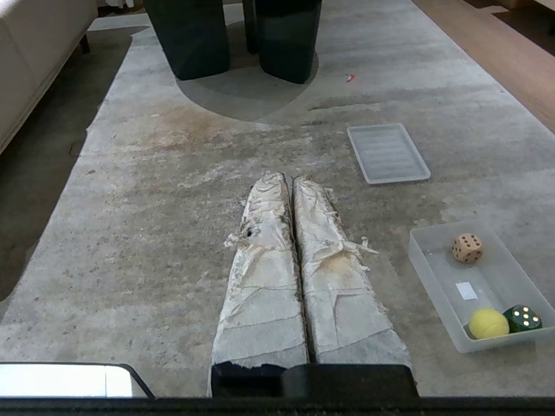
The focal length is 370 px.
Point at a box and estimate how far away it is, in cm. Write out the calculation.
Location: (498, 278)
Endpoints: (434, 306), (517, 262)
Apparent size = √((517 − 434)² + (306 − 262)²) = 94 px
Physical size ≈ 19.6 cm
Depth = focal length × physical size / apparent size = 370 × 19.6 / 94 = 77.1 cm
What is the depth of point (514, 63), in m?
1.467
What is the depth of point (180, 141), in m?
1.267
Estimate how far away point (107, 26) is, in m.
2.138
